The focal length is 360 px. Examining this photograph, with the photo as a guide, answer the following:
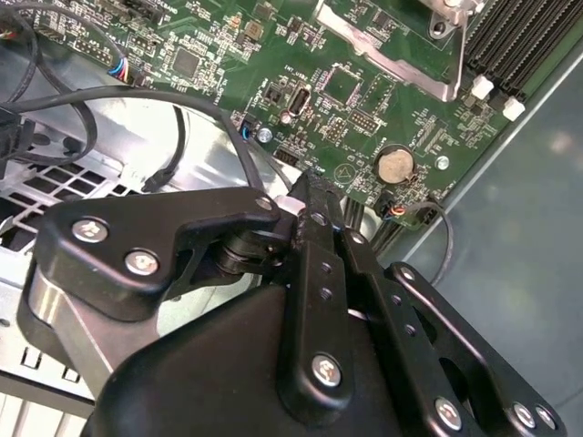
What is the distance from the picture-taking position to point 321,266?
0.303 feet

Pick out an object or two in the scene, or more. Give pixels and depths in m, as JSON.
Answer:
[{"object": "coin battery", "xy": [394, 164], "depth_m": 0.198}]

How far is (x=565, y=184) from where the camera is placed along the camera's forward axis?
7.64 inches

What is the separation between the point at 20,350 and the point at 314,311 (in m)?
0.16

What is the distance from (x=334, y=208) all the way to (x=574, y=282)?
0.19 meters

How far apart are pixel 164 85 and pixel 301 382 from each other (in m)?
0.17

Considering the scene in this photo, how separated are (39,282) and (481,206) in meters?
0.21

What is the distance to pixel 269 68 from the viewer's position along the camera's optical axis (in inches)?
7.13

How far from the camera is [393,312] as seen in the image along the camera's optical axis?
8.9cm

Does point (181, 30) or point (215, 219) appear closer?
point (215, 219)

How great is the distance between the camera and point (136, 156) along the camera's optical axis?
21.9cm

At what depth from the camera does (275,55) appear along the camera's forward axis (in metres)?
0.18

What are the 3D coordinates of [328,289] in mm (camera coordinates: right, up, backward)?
(9, -17, -84)

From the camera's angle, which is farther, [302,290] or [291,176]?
[291,176]

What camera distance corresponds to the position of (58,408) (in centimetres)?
18.2

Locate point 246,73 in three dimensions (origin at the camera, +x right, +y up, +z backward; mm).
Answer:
(-22, 73, -182)

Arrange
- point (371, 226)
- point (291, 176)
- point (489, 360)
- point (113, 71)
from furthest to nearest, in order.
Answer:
point (371, 226) → point (291, 176) → point (113, 71) → point (489, 360)

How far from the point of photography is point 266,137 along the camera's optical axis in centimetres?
19.7
